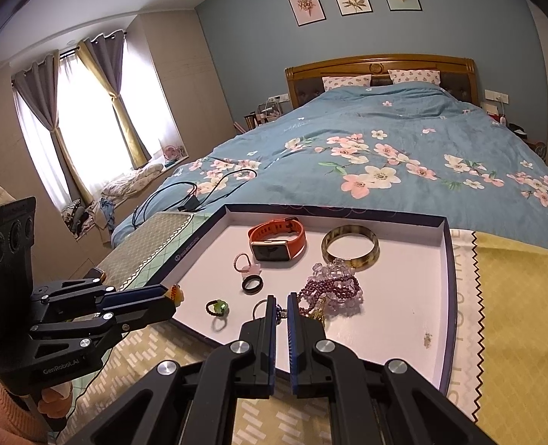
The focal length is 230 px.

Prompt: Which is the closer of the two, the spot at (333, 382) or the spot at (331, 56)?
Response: spot at (333, 382)

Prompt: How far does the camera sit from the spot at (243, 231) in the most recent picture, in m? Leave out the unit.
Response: 0.33

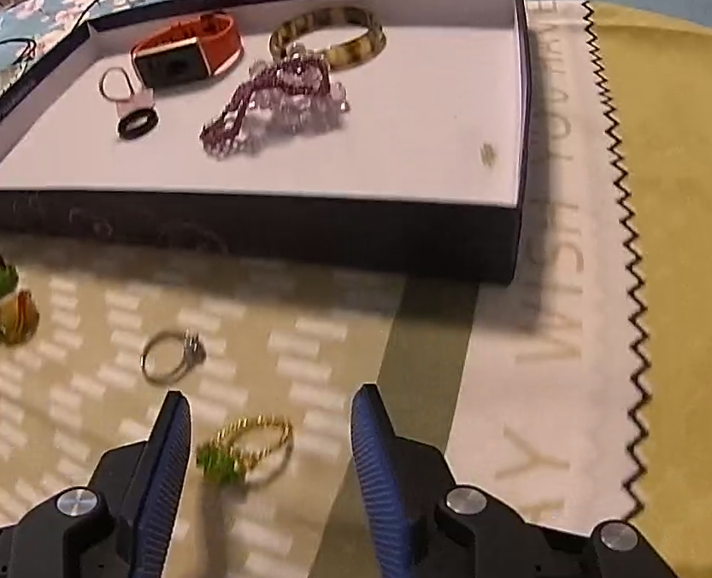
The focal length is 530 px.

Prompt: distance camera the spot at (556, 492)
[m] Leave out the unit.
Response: 0.11

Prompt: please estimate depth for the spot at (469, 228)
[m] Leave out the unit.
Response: 0.14

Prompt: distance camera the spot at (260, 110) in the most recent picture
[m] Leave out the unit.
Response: 0.24

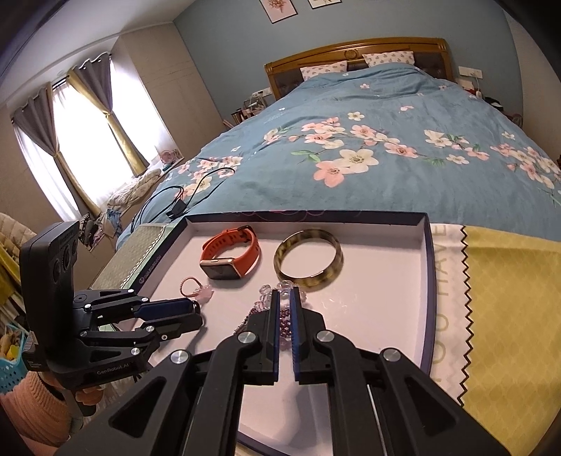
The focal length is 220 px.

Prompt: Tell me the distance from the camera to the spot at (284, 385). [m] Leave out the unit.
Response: 0.12

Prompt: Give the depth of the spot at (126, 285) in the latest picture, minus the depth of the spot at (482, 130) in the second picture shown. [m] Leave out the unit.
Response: 0.08

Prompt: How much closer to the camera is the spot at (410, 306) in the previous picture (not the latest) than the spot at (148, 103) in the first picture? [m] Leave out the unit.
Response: 1.98

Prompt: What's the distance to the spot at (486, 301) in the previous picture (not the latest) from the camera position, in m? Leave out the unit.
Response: 0.15

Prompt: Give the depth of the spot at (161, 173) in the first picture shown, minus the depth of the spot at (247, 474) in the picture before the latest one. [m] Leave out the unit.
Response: 2.02

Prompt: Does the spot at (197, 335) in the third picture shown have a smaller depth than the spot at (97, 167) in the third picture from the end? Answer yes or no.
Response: yes

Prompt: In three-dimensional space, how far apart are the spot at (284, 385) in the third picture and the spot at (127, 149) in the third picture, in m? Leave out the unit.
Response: 2.69

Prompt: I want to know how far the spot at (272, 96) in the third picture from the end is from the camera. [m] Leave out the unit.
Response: 2.36

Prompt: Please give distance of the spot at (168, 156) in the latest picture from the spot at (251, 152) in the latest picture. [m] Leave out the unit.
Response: 1.93

